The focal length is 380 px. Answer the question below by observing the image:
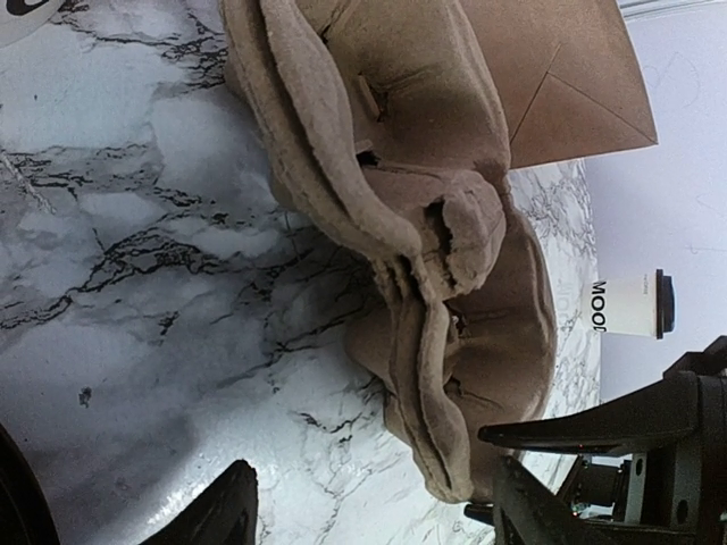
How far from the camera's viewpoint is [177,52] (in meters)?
0.100

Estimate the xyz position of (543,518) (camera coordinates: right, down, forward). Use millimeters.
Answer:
(35, 48, 61)

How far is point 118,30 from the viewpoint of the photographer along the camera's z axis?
0.084 meters

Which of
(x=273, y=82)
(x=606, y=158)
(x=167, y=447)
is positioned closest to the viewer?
(x=273, y=82)

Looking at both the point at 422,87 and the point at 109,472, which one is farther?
the point at 422,87

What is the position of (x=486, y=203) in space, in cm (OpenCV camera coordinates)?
(3.6, -2.4, 11.4)

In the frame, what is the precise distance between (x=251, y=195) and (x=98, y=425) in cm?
8.6

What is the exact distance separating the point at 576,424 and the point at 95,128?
0.173 metres

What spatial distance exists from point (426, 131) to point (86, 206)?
0.118 m

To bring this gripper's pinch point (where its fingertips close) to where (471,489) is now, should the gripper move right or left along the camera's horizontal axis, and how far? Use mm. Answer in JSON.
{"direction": "right", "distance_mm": 34}

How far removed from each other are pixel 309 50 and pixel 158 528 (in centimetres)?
13.5

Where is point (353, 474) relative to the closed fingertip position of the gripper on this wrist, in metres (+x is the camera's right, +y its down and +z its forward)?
(-0.008, 0.029, 0.055)

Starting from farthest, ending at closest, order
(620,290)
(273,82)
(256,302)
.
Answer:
(620,290)
(256,302)
(273,82)

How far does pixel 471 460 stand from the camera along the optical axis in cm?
13.0

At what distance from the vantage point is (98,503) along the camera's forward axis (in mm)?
76

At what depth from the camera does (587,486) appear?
1.406 ft

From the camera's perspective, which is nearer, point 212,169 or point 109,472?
point 109,472

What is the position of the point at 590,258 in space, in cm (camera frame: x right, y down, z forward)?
(32.8, -3.2, 50.9)

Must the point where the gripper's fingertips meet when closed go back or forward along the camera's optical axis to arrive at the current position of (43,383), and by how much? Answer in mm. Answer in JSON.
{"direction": "back", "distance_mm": 22}

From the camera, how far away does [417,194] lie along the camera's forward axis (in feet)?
0.327

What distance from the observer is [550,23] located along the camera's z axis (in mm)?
185

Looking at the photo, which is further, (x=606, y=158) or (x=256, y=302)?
(x=606, y=158)

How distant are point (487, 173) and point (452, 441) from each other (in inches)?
3.79

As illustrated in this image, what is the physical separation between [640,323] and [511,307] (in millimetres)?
354

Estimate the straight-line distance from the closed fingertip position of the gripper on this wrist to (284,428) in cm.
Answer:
4.5

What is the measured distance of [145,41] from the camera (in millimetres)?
91

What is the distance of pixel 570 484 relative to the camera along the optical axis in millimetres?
442
